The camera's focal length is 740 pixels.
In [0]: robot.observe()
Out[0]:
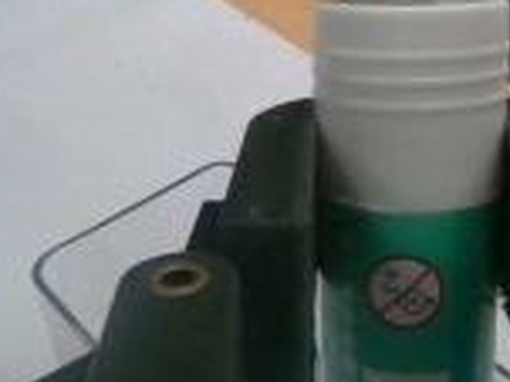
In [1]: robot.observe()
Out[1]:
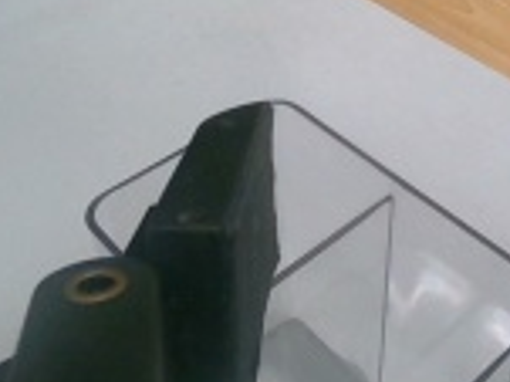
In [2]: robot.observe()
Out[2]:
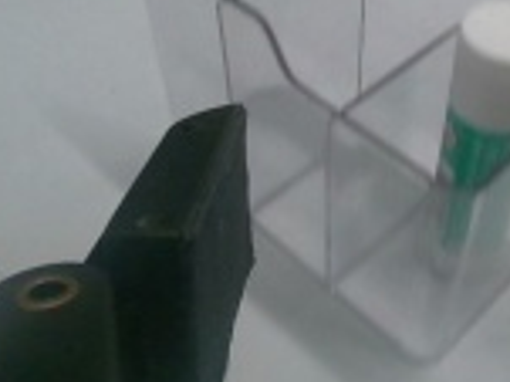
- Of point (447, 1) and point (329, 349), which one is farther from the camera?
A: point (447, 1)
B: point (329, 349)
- B
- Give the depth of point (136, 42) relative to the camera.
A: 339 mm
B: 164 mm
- A
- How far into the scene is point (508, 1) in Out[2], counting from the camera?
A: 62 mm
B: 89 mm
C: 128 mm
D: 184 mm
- D
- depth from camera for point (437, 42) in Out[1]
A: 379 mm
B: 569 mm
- A
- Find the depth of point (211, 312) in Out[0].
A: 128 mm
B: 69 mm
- B
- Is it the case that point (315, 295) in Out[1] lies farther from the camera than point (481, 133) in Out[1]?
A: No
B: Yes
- A
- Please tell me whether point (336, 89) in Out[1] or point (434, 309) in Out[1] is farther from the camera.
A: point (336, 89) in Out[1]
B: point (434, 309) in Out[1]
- A
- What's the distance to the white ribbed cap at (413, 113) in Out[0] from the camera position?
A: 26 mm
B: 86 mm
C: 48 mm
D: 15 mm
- B
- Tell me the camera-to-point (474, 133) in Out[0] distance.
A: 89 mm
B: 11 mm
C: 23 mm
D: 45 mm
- A
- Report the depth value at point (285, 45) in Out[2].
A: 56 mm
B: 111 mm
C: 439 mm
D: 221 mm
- D
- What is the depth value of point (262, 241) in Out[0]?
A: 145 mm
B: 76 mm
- B
